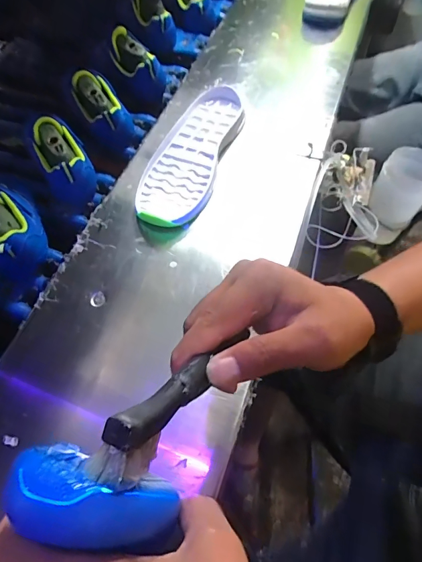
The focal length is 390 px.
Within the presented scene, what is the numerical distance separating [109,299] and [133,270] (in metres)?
0.04

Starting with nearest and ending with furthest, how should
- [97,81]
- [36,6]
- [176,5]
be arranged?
[97,81] < [176,5] < [36,6]

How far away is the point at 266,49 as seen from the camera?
0.63 metres

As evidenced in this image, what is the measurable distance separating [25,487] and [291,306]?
0.16m

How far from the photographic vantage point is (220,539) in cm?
17.7

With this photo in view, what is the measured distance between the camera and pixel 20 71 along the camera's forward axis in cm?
73.9

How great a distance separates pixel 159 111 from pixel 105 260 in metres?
0.36

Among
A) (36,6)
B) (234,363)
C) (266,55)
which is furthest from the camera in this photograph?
(36,6)

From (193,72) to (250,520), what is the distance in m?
0.91

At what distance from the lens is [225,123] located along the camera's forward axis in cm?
52.4

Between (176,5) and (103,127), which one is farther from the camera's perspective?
(176,5)

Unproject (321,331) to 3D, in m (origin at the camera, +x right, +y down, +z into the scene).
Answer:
(0.061, 0.027, 0.224)

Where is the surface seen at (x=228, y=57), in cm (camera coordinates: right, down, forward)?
(2.7, -35.9, 61.2)

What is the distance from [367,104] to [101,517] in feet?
3.07

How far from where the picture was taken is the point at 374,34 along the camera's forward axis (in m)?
0.97

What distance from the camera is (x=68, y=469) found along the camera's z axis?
161mm

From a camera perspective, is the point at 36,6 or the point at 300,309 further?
the point at 36,6

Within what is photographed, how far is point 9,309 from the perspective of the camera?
0.45m

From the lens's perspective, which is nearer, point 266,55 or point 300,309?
point 300,309

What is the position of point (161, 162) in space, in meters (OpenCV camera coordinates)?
(-0.065, -0.153, 0.497)

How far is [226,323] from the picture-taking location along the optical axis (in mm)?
234

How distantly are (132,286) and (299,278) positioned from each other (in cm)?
22.3

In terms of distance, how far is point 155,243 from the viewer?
45.2 cm
